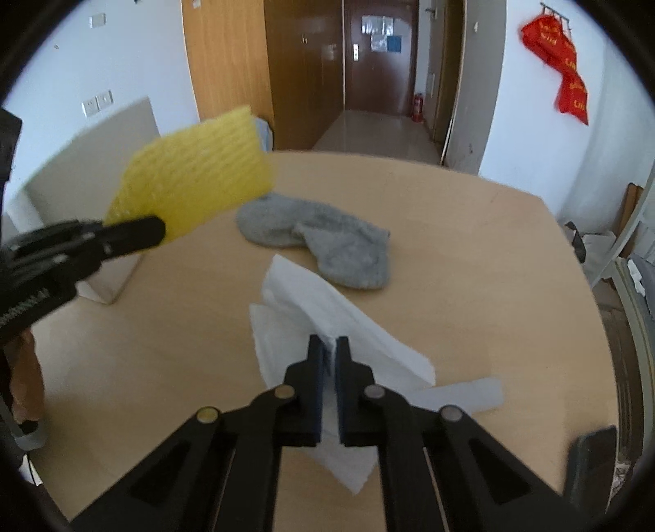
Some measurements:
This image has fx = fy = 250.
Prompt: In terms of depth, which comes first from the camera: the grey sock located at (x=328, y=242) or pixel (x=472, y=335)?
Response: Pixel (x=472, y=335)

Prompt: Calculate the distance from the grey sock located at (x=328, y=242) to pixel (x=146, y=174). Measure in inches. Round it.
Response: Around 6 inches

Prompt: Pixel (x=380, y=232) is how far from the camera in inches? Round it.
Response: Around 8 inches

